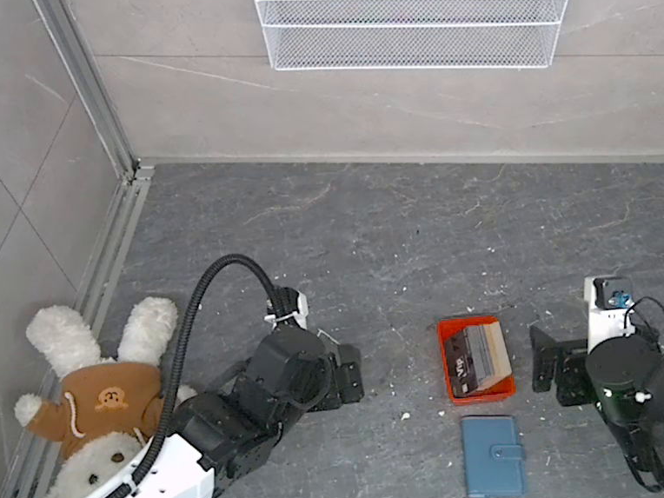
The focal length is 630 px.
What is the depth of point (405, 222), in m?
1.139
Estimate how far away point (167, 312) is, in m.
0.921
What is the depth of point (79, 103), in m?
1.111
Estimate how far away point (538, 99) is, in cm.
116.6
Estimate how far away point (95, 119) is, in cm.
114.6
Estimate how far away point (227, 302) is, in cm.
103.2
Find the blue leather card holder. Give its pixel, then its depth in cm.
(496, 462), 85.5 cm
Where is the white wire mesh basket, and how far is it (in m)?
(302, 16), 0.907 m
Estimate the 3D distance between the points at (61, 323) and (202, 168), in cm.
43.4
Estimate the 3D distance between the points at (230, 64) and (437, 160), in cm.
42.9
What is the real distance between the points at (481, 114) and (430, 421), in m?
0.574
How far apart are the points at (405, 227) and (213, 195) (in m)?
0.367
